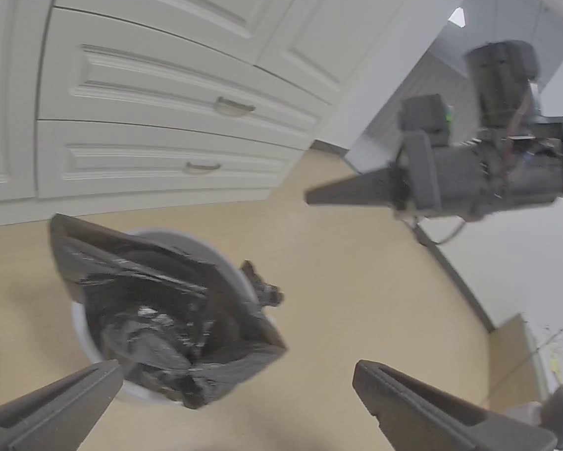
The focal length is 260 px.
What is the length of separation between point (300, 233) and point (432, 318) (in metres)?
0.900

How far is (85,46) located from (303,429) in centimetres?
82.4

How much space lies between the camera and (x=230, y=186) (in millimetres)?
811

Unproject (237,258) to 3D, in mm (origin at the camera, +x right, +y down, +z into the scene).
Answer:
(-126, 96, 737)

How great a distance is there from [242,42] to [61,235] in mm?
482

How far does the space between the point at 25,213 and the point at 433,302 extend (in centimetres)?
185.7

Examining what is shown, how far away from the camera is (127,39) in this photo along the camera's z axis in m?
0.305

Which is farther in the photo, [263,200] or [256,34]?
[263,200]

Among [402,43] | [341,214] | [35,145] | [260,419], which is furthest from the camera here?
[402,43]

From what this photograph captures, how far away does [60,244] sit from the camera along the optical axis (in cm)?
16.1

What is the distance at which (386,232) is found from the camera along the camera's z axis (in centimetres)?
172.3

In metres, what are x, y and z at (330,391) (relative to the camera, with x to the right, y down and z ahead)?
(0.139, 0.420, 0.588)

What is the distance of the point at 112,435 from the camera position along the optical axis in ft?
0.891

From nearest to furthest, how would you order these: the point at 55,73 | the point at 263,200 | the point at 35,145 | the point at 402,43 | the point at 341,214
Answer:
the point at 55,73
the point at 35,145
the point at 263,200
the point at 341,214
the point at 402,43

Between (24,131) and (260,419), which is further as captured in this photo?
(260,419)

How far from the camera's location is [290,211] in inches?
44.12

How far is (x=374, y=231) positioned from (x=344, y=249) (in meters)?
0.507

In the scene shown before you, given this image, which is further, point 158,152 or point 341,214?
point 341,214

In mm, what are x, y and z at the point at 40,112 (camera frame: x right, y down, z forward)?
(-377, -193, 284)

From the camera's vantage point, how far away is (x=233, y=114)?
58.2 cm

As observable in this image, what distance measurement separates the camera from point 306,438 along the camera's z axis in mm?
460

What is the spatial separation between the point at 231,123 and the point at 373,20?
49.7 centimetres

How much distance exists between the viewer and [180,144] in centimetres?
55.0
